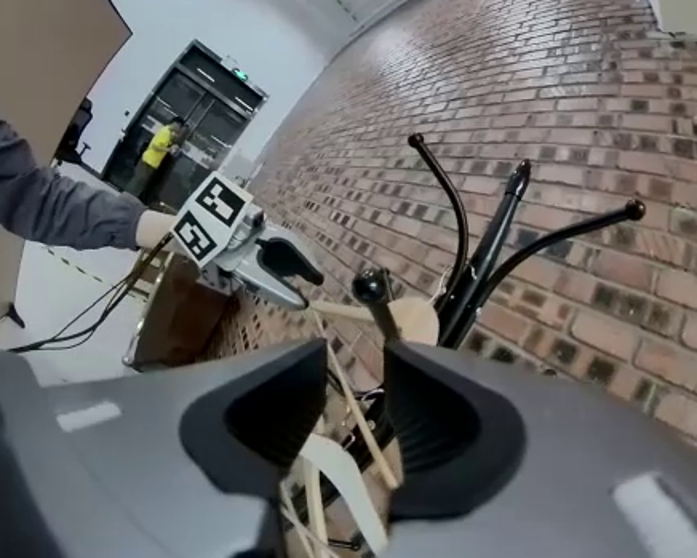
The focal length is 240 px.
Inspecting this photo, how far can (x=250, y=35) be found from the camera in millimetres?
2871

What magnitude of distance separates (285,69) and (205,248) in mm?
5064

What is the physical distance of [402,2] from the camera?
7.021 ft

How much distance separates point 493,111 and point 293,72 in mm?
4645

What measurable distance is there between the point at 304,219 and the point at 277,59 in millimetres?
4323

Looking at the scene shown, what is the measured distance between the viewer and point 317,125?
1947mm

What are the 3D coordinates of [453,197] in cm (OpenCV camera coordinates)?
(13.5, -10.0, 28.2)

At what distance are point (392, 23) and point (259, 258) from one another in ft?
11.74

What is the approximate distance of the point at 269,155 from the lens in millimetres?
2962

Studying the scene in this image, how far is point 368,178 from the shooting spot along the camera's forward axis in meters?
0.98

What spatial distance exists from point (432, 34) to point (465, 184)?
1507mm

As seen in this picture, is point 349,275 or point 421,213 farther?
point 349,275

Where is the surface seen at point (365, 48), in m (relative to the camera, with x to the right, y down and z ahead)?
(0.211, -2.802, 2.142)

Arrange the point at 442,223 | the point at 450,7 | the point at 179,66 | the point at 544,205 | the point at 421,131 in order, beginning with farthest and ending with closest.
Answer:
the point at 179,66
the point at 450,7
the point at 421,131
the point at 442,223
the point at 544,205

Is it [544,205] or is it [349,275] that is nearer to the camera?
[544,205]

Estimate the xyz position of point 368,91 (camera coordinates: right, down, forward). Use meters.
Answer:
(0.146, -1.328, 1.402)

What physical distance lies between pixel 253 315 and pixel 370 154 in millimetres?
1043

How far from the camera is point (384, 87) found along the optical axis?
125.3 cm

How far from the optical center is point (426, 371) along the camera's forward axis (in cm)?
8.6

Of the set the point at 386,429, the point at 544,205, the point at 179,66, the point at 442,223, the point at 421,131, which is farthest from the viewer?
the point at 179,66

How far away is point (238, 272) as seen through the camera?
27.8 cm

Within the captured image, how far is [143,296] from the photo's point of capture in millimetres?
1967

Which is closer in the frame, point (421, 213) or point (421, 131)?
point (421, 213)
